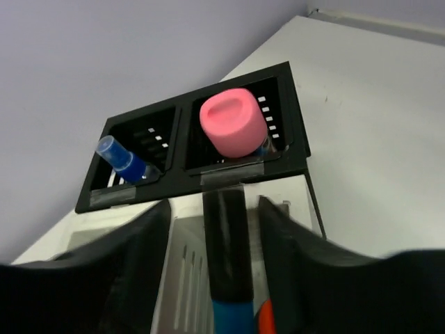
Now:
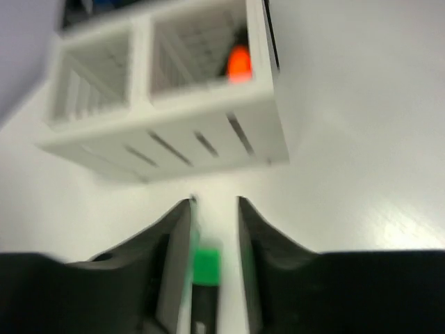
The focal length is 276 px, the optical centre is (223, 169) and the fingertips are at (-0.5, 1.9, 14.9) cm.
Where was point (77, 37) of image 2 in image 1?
[89, 220]
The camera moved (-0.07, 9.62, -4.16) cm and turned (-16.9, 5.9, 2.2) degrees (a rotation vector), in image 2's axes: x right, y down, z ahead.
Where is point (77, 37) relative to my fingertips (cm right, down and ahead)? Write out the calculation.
Match in image 1: (89, 220)
Lens distortion: small
With the camera's turn undone = (89, 220) rotated by (16.9, -5.9, -2.2) degrees = (55, 144)
Shift in y = 144 - 37 = 107 px
Pixels from centre = 144 - 169 = -25 px
Depth = (focal length · move down - pixels from centre · move ahead) / shift = (276 · 9.62 - (-25) · (-4.16)) / 107 = (2655.12 - 104) / 107 = 2551.12 / 107 = 23.8 cm
Right of the camera ≈ -12.8 cm
Down from the camera ≈ -11.5 cm
Offset = (right, down, depth) - fingertips = (-12.8, -11.5, 23.8) - (-0.5, 1.9, 14.9) = (-12.3, -13.4, 8.9) cm
Between the fingers? no
